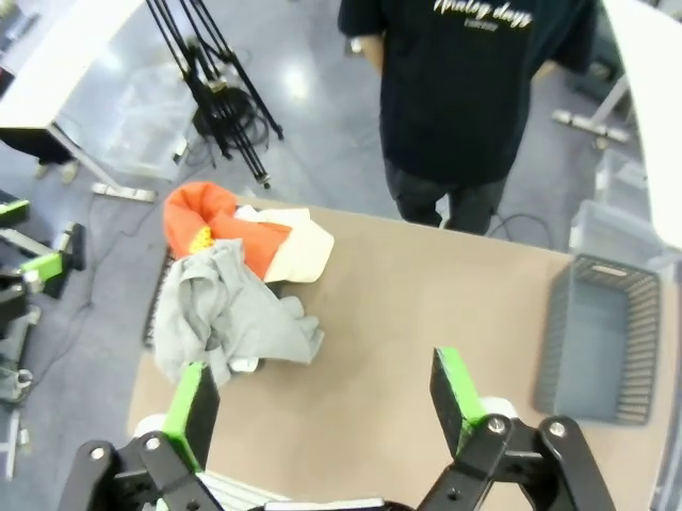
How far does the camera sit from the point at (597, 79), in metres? roughly 1.74 meters
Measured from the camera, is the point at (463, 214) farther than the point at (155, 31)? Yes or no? no
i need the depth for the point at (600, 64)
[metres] roughly 1.69 meters
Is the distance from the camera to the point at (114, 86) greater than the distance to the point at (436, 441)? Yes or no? yes
